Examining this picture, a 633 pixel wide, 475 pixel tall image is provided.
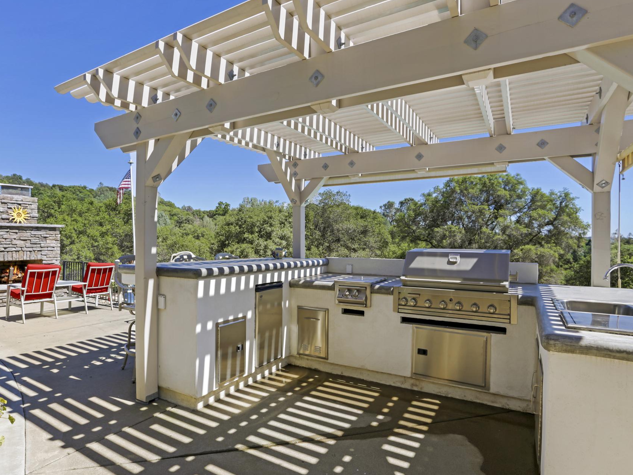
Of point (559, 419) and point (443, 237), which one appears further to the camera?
point (443, 237)

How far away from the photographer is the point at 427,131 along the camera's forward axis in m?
4.63

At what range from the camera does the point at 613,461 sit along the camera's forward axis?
5.75ft

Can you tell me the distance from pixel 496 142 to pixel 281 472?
3.93 m

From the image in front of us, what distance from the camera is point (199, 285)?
9.55 ft

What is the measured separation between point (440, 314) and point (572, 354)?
1.50 m

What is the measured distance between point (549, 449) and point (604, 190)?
9.60 ft

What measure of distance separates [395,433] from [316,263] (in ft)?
7.66

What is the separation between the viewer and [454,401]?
3.29m

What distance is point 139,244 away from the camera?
3.05 metres

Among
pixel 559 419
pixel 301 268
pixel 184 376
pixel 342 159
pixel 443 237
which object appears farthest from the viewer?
pixel 443 237

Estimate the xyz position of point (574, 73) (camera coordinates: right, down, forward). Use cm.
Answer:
(205, -131, 304)

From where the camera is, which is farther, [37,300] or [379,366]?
[37,300]

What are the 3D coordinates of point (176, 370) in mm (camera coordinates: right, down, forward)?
(-1221, 1155, 3039)

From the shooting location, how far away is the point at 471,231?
51.2 feet

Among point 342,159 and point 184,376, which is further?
point 342,159

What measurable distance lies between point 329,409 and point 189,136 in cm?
262

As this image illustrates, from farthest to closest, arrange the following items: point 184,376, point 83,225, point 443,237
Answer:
point 83,225 → point 443,237 → point 184,376

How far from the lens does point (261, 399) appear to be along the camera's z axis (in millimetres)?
3175

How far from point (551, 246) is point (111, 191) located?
95.4 feet

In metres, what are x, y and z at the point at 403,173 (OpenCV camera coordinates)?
(1.26, -0.93, 5.40)

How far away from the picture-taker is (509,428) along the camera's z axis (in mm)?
2836

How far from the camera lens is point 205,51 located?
2.57 m
